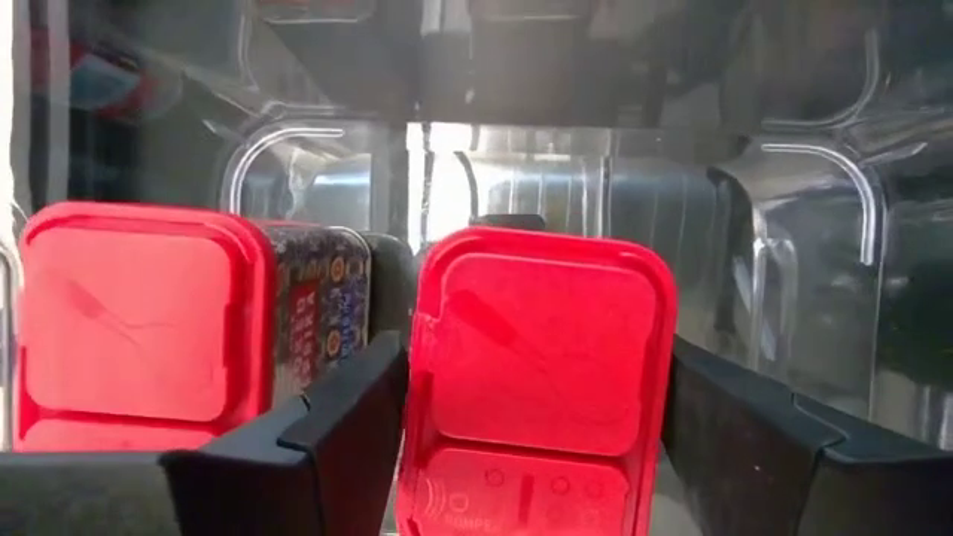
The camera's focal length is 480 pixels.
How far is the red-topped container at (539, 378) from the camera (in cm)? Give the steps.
Physical size ≈ 4.5 cm
Opposite edges: (410, 377), (664, 402)
Apparent size = √((664 − 410)² + (402 − 377)²) = 255 px
Distance from the camera = focal length × physical size ÷ apparent size = 480 × 4.5 ÷ 255 = 8.5 cm
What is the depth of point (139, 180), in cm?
17.3
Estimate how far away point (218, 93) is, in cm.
17.0
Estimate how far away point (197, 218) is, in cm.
8.6
